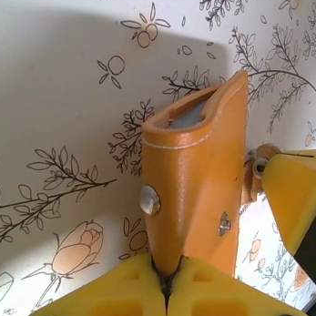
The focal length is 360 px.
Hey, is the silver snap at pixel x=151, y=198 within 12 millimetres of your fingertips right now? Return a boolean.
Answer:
False
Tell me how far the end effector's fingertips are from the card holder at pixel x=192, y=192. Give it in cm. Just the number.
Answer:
2.8
